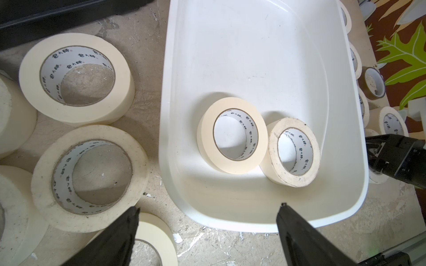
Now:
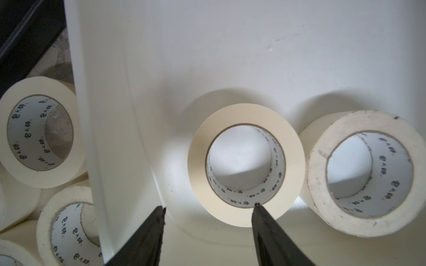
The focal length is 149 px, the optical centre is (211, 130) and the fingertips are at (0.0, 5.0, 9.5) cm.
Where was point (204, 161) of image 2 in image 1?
[213, 125]
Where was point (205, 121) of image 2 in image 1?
[213, 104]
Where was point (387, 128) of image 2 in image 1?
[302, 128]
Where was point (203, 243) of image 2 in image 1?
[199, 192]
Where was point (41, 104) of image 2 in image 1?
[78, 56]
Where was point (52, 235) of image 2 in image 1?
[57, 168]
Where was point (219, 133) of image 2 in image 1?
[224, 111]
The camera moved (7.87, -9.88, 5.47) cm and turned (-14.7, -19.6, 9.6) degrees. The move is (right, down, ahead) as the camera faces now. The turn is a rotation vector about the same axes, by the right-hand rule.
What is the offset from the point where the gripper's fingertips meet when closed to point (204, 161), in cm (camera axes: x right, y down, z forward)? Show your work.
Match in image 1: (213, 125)
Lens distortion: small
Without the rotation = (213, 125) rotated by (14.7, 19.6, -9.6) degrees = (263, 79)
Parallax in y = 79 − 161 = -82 px
Pixels from centre = 79 − 130 = -51 px
Depth = (focal length × move down − pixels from centre × move ahead) / parallax = (149 × (-9.88) − (-51) × 5.47) / (-82) = (-1472.12 − (-278.97)) / (-82) = -1193.15 / (-82) = 14.6 cm
Right of the camera ≈ -0.6 cm
Down from the camera ≈ 2.8 cm
Offset = (right, down, depth) − fingertips = (-0.6, 2.8, 14.6) − (0.0, 5.0, 9.5) = (-0.6, -2.2, 5.1) cm
If I closed now, would that point be between the fingertips? no
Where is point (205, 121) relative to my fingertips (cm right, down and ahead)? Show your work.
Match in image 1: (213, 104)
Lens distortion: small
Without the rotation = (213, 104) rotated by (14.7, 19.6, -9.6) degrees = (260, 54)
Parallax in y = 54 − 121 = -67 px
Pixels from centre = 54 − 130 = -76 px
Depth = (focal length × move down − pixels from centre × move ahead) / parallax = (149 × (-9.88) − (-76) × 5.47) / (-67) = (-1472.12 − (-415.72)) / (-67) = -1056.4 / (-67) = 15.8 cm
Right of the camera = (x − centre x) × depth / focal length = (205 − 211) × 15.8 / 149 = -0.6 cm
Down from the camera = (y − centre y) × depth / focal length = (121 − 130) × 15.8 / 149 = -1.0 cm
Offset = (right, down, depth) − fingertips = (-0.6, -1.0, 15.8) − (0.0, 5.0, 9.5) = (-0.6, -6.0, 6.3) cm
If I closed now, would that point be between the fingertips? no
